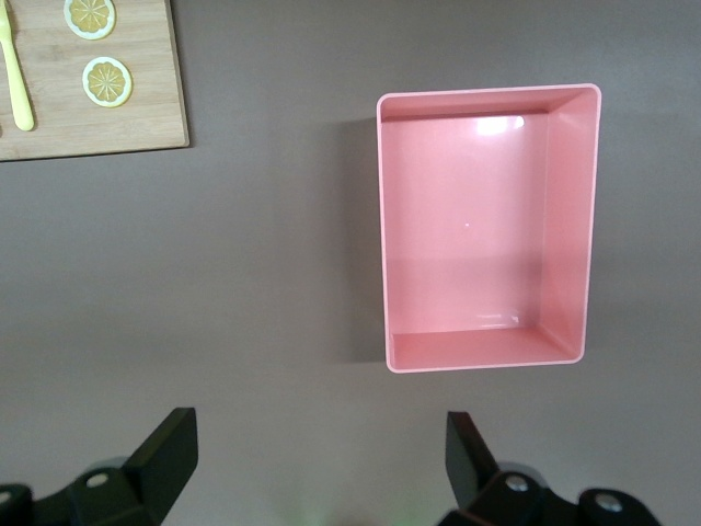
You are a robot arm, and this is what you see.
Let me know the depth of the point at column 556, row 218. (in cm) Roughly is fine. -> 55 cm
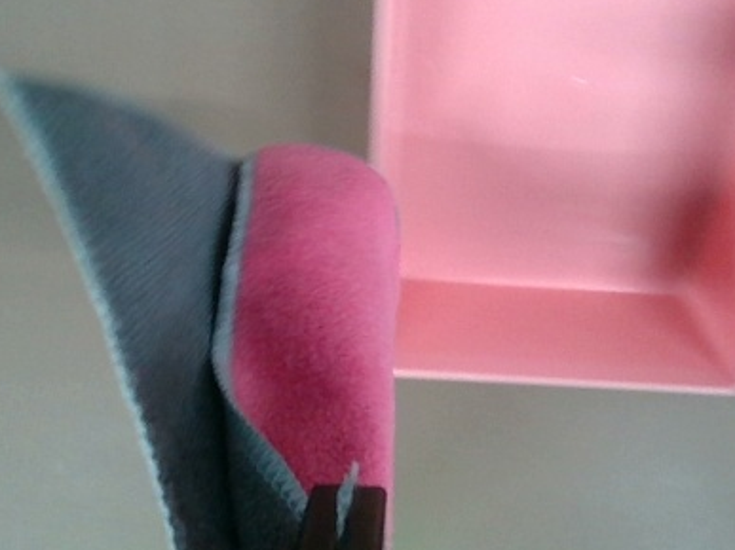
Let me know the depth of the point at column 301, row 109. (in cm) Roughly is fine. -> 47 cm
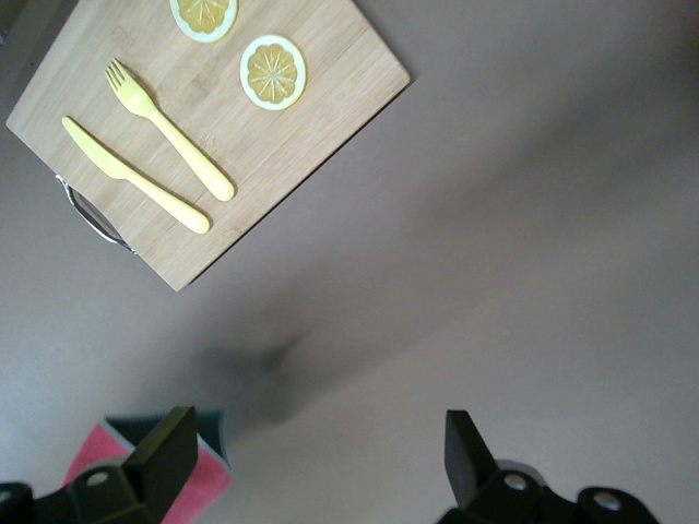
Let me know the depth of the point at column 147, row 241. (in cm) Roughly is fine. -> 45 cm
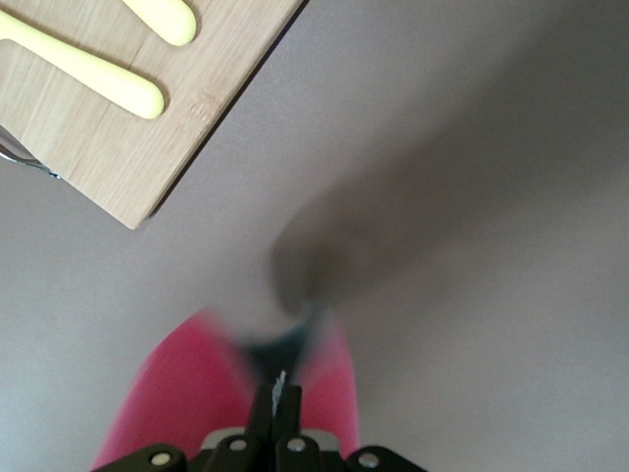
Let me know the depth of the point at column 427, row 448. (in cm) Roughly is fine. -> 37 cm
